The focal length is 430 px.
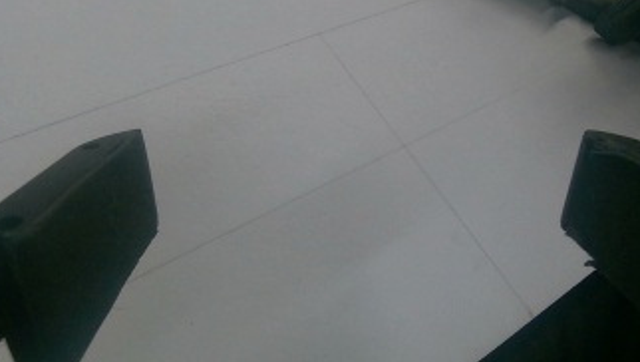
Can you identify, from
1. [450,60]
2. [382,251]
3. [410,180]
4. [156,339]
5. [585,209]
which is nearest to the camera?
[585,209]

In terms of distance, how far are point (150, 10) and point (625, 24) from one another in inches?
12.16

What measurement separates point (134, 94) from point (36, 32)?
0.227 feet

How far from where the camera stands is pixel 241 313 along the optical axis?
0.608 ft

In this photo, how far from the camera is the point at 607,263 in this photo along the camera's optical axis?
83mm

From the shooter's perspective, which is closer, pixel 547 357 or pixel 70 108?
pixel 547 357

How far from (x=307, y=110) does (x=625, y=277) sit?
0.602 ft

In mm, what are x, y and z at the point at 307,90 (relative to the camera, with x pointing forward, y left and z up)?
(248, 7, 52)

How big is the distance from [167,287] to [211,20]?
16.2 cm

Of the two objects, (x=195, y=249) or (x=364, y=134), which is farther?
(x=364, y=134)

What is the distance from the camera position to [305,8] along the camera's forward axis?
280 mm

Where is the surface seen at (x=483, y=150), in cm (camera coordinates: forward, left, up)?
(24.4, -9.4, 1.8)

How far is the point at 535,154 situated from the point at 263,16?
184mm

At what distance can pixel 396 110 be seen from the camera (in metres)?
0.249

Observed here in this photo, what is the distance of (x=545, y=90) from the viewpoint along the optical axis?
27.3 cm

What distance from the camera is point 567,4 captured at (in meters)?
0.304

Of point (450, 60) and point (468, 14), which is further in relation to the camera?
point (468, 14)

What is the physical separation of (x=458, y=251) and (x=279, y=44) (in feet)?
0.517

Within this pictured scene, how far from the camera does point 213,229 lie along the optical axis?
202 mm

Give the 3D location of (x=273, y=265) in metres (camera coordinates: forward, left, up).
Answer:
(0.197, 0.021, -0.039)

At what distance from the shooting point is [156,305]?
0.182 meters

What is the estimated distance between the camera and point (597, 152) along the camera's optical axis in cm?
8.4

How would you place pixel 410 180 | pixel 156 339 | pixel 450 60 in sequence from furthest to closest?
pixel 450 60, pixel 410 180, pixel 156 339
